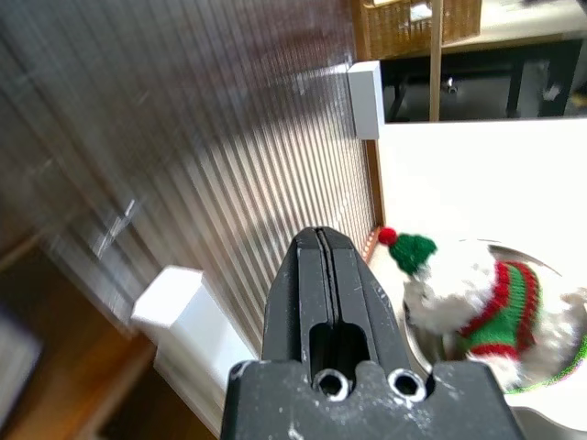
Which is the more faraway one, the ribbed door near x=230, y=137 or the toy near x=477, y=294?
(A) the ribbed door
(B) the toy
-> (B)
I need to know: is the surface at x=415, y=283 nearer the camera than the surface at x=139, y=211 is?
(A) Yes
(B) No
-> (B)
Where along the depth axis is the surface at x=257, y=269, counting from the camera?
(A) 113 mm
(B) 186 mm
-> (B)
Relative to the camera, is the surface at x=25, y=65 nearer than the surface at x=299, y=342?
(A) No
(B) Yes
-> (A)
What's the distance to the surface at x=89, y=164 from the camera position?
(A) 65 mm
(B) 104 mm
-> (B)
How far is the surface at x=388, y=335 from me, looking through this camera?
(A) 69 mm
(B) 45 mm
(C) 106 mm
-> (A)
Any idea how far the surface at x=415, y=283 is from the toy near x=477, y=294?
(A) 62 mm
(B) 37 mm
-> (B)
